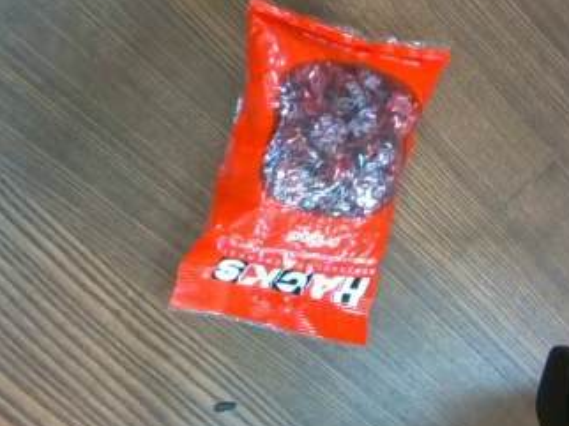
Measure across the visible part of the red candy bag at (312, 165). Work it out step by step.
True size: about 15.8 cm
Edge pixels: (269, 323), (349, 32)
Size in the image = sqrt((349 - 269)^2 + (323 - 32)^2) = 302 px
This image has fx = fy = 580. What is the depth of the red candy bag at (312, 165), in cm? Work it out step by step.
Distance from the camera = focal length * true size / size in the image = 580 * 15.8 / 302 = 30.3 cm
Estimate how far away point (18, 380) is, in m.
0.309
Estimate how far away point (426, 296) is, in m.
0.345
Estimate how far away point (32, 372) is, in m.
0.310
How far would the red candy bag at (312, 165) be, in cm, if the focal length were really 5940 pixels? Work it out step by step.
Distance from the camera = focal length * true size / size in the image = 5940 * 15.8 / 302 = 310.8 cm
